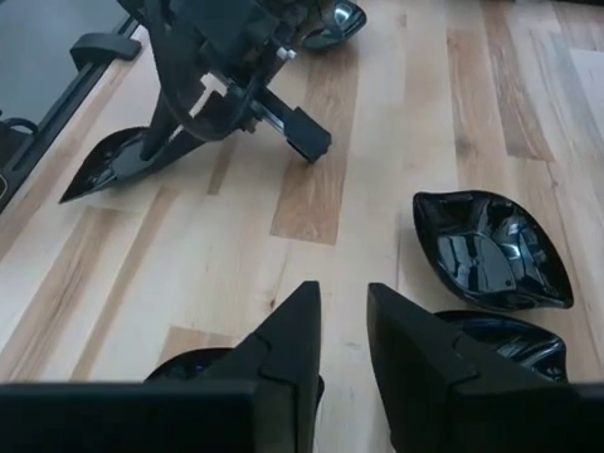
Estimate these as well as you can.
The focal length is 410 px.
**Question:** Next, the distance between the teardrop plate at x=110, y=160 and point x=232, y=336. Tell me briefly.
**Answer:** Roughly 16.0 cm in a straight line.

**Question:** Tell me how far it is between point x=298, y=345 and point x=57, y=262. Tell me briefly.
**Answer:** 25.1 cm or so.

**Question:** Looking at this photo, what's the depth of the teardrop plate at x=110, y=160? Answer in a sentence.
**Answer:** That's 29.8 cm.

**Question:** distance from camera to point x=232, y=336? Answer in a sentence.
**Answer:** It's roughly 24.1 cm from the lens.

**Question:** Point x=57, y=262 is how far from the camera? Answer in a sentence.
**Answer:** Its depth is about 26.5 cm.

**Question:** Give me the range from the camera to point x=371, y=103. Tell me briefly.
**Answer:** Roughly 37.1 cm.

